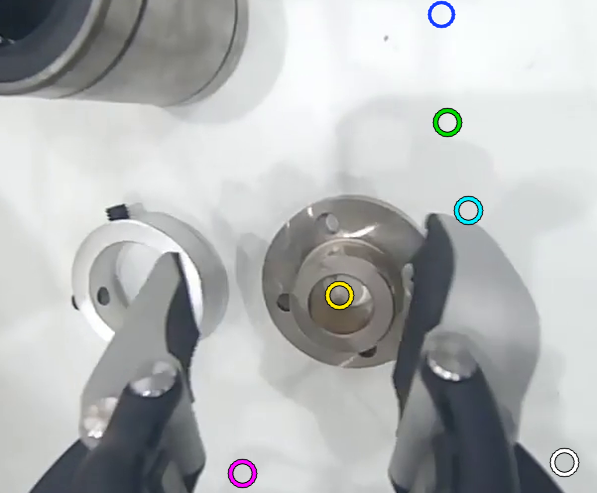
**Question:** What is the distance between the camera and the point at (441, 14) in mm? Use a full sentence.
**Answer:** The range from the camera to the point at (441, 14) is 130 millimeters.

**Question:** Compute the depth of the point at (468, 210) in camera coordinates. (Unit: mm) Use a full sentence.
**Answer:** The estimated depth of the point at (468, 210) from the camera is 141 millimeters.

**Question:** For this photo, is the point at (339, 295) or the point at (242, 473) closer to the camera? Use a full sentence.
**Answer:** For the point at (339, 295) versus the point at (242, 473), closer to the camera is the point at (339, 295).

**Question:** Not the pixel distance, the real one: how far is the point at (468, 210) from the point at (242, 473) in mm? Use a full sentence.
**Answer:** The real-world distance between the point at (468, 210) and the point at (242, 473) is approximately 134 millimeters.

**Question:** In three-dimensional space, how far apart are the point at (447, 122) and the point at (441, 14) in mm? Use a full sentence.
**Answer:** The 3D distance between the point at (447, 122) and the point at (441, 14) comes to 30 millimeters.

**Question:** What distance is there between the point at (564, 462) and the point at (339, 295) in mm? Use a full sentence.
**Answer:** Between the point at (564, 462) and the point at (339, 295), the distance is 102 millimeters.

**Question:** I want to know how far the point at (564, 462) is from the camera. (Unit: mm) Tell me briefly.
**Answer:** The point at (564, 462) is at a depth of 152 millimeters.

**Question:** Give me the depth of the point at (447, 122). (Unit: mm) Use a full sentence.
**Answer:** The estimated depth of the point at (447, 122) from the camera is 137 millimeters.

